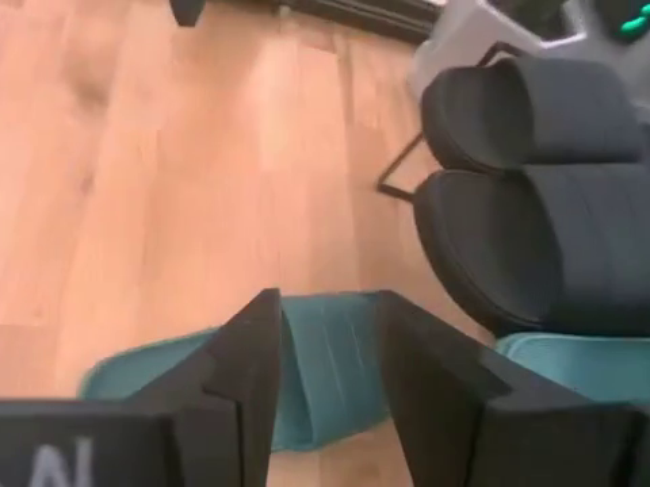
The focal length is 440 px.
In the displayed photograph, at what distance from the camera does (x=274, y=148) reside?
43.4cm

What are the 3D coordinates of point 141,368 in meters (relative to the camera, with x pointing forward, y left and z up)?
(0.281, 0.120, -0.082)

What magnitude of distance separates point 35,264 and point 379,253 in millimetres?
290

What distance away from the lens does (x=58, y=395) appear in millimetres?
278

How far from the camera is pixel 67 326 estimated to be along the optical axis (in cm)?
29.6

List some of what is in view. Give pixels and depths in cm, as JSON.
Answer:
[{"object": "slide", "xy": [320, 365], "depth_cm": 29.1}]

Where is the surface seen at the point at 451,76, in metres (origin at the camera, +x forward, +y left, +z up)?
(0.285, -0.080, 0.106)

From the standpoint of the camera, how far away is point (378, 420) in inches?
12.10

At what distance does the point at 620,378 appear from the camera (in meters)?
0.232

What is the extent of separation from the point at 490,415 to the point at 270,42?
51.1 centimetres

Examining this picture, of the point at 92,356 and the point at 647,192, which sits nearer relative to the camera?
the point at 647,192

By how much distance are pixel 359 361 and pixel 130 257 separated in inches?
7.49

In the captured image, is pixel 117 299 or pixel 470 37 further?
pixel 470 37

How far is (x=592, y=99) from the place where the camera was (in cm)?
27.7

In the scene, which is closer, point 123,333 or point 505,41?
point 123,333

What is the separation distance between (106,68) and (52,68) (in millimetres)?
46

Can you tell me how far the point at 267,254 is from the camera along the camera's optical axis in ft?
1.254

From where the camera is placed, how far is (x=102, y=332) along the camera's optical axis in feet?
0.998
